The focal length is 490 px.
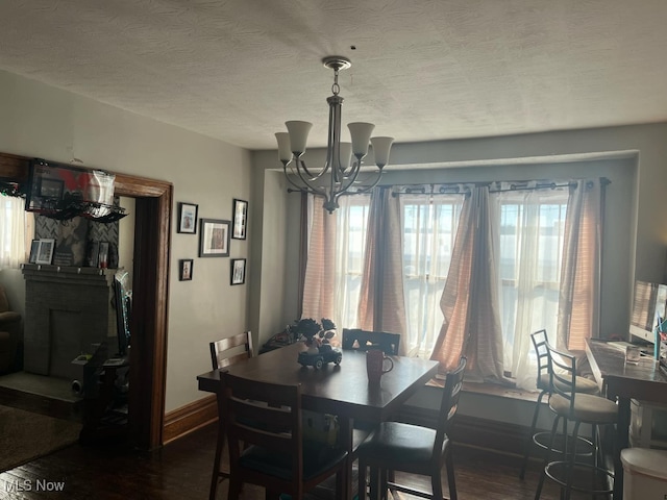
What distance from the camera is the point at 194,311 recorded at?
157 inches

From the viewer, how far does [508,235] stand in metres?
4.09

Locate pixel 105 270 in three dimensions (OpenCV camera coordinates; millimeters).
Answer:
(-2295, 205, 4918)

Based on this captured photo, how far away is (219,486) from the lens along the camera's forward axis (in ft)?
10.2

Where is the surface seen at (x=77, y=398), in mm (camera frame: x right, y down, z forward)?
(-2462, 1429, 4695)

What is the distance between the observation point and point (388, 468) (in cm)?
240

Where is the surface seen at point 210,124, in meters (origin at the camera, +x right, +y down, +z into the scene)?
(-0.92, -0.94, 3.65)

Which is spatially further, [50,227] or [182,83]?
[50,227]

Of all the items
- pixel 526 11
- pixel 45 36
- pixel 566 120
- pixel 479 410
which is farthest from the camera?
pixel 479 410

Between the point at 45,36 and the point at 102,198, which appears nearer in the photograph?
the point at 45,36

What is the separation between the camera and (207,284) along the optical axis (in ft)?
13.6

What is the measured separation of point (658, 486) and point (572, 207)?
2167 millimetres

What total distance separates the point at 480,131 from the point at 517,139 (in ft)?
0.99

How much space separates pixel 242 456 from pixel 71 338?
3899 mm

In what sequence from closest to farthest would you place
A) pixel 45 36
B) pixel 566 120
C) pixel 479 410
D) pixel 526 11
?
pixel 526 11 < pixel 45 36 < pixel 566 120 < pixel 479 410

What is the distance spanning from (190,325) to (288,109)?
192 cm

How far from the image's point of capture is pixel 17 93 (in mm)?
2695

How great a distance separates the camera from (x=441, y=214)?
433cm

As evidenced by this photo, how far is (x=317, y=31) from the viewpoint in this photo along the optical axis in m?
2.02

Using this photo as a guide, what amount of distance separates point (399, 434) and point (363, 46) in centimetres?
194

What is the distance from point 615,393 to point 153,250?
307 cm

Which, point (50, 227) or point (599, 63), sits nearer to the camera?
point (599, 63)

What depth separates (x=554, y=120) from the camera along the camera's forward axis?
3.25m
